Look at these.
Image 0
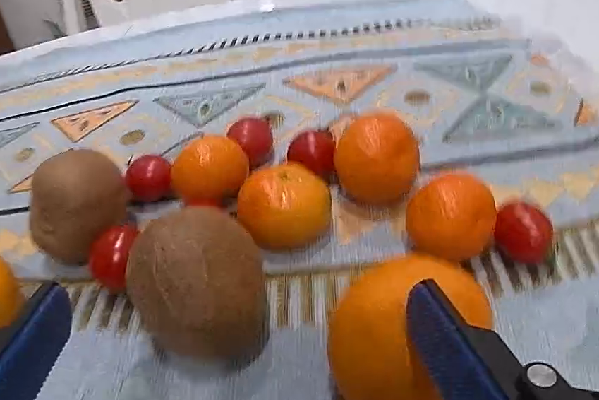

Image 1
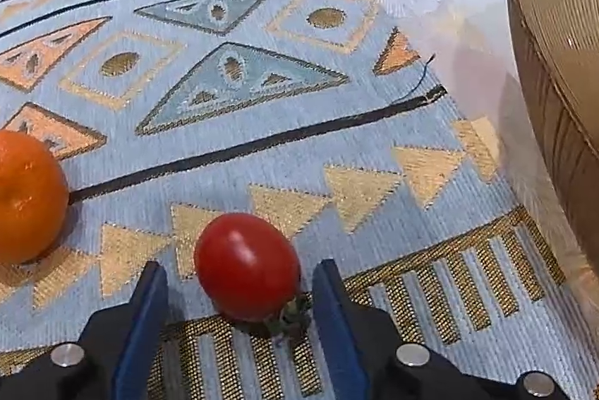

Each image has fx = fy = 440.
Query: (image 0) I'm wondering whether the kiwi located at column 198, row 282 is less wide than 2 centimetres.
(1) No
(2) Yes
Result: 1
